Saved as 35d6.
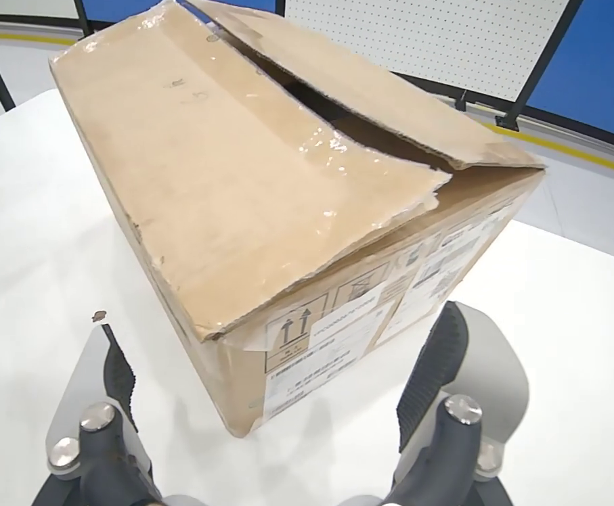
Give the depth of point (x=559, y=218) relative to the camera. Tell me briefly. From where the picture was taken, point (x=559, y=218) is about 151 cm away.
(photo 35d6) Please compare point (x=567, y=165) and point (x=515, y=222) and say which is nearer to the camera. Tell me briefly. Weighing point (x=567, y=165) against point (x=515, y=222) for camera distance, the nearer is point (x=515, y=222).
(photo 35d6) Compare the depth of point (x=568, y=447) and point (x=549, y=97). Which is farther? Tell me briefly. Given point (x=568, y=447) and point (x=549, y=97), the farther one from the lens is point (x=549, y=97).
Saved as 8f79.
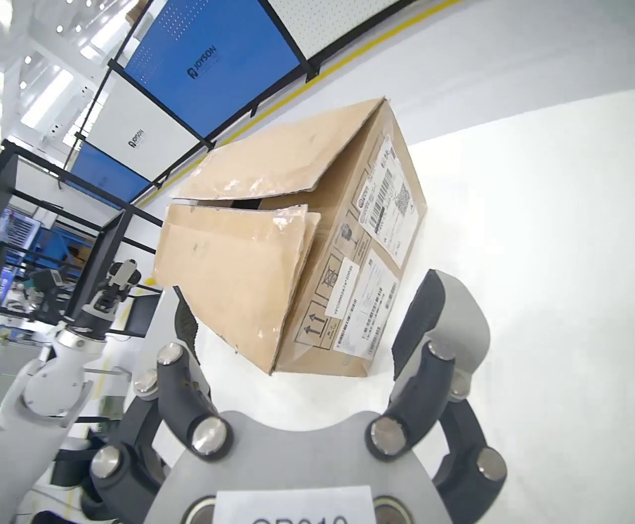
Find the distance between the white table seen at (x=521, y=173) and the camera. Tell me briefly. The distance from the camera to the white table seen at (x=521, y=173) is 26 cm.
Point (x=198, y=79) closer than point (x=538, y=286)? no
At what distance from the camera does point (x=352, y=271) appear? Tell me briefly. From where the picture was taken, point (x=352, y=271) is about 22 cm away.
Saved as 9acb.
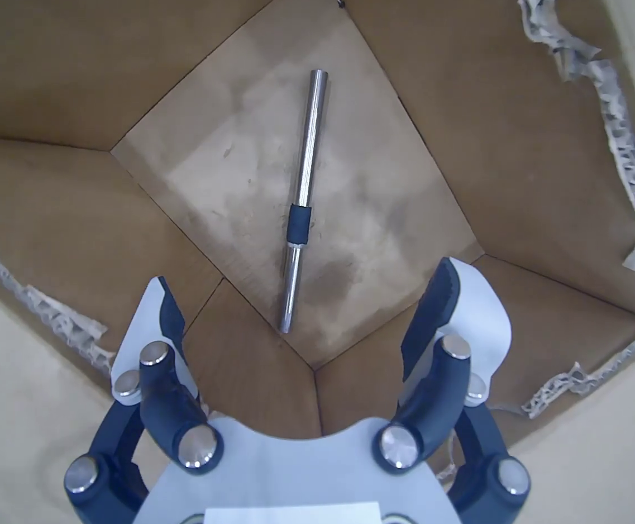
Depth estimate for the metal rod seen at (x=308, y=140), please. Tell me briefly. The metal rod seen at (x=308, y=140) is at a depth of 21 cm.
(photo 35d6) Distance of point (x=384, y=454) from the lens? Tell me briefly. Relative to the camera, point (x=384, y=454) sits at a depth of 25 cm.
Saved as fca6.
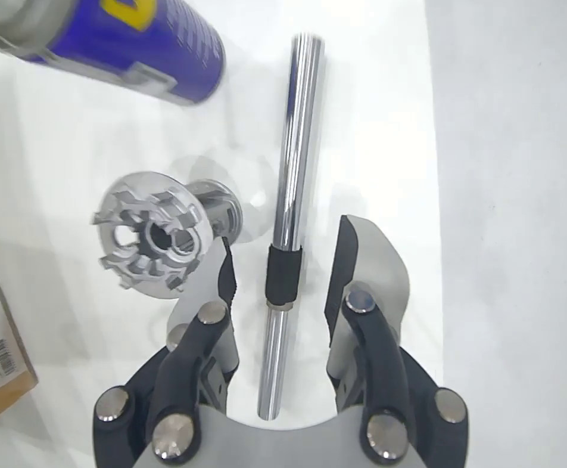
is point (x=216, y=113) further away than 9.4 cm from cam yes
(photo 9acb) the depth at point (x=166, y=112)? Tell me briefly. The z-distance from the camera to point (x=166, y=112) is 21 cm.
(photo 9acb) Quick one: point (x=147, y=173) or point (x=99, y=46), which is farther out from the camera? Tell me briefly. Between point (x=99, y=46) and point (x=147, y=173), the object deeper in the scene is point (x=147, y=173).
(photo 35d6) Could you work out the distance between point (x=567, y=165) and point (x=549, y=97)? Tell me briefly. Straight-line distance, point (x=567, y=165) to point (x=549, y=97): 48 cm.
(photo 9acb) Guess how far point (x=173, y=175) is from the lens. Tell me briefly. The distance from the camera to point (x=173, y=175) is 23 cm.
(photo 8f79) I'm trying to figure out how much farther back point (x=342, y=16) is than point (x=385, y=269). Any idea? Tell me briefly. Point (x=342, y=16) sits deeper in the scene than point (x=385, y=269), by 134 cm.
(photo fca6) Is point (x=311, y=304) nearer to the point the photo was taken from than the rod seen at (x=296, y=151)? no
